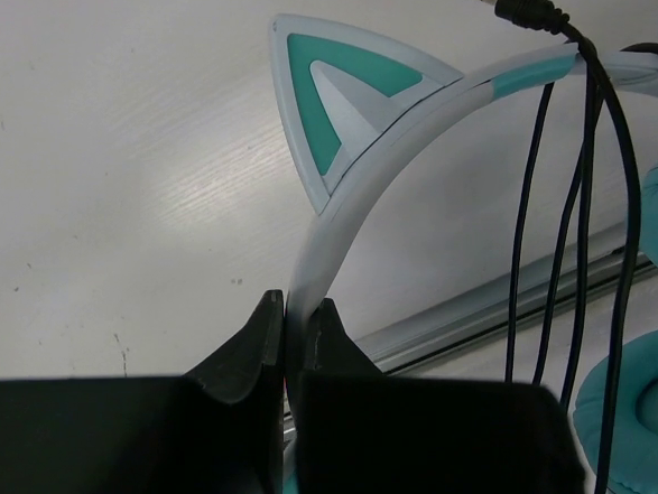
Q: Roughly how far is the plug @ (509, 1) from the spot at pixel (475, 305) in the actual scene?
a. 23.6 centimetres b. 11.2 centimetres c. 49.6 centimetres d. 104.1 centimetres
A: a
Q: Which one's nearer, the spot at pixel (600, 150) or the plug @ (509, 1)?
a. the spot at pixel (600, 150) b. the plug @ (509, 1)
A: b
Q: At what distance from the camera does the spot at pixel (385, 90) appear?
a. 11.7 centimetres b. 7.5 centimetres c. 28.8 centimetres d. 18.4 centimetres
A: a
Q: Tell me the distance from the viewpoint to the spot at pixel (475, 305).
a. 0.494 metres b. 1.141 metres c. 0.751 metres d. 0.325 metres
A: d
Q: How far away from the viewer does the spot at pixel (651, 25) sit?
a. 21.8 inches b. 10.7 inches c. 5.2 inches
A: b
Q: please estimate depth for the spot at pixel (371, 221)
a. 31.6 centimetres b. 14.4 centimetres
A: a
